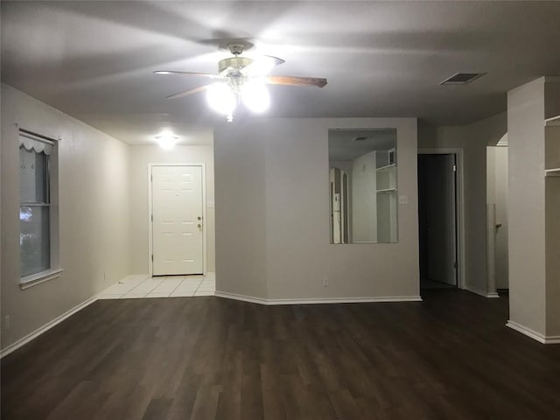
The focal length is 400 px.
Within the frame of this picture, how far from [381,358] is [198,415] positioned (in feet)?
5.11

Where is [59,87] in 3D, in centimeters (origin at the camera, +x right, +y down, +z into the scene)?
(-199, -110, 363)

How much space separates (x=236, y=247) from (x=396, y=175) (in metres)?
2.28

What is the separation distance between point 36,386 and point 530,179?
441cm

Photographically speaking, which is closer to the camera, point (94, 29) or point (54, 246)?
point (94, 29)

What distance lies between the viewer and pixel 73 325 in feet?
13.9

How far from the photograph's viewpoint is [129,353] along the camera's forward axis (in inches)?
136

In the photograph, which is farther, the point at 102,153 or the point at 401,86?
the point at 102,153

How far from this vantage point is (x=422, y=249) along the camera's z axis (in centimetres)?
700

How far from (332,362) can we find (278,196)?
239 centimetres

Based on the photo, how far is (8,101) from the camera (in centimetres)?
349

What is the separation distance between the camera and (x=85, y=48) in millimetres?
2750

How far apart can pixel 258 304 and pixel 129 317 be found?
1515mm

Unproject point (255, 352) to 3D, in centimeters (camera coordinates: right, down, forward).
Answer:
(-21, 121, 343)

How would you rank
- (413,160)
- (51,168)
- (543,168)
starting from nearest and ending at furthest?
1. (543,168)
2. (51,168)
3. (413,160)

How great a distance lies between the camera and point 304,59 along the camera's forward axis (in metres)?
3.02

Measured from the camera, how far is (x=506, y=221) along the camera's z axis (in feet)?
18.5

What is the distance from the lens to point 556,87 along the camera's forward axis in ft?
11.7

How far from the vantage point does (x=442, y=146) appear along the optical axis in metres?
5.89

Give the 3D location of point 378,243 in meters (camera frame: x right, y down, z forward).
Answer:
(1.25, 0.43, 5.12)

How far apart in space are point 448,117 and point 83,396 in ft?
16.3

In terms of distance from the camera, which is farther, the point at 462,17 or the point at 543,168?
the point at 543,168

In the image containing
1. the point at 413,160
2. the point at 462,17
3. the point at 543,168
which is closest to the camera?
the point at 462,17
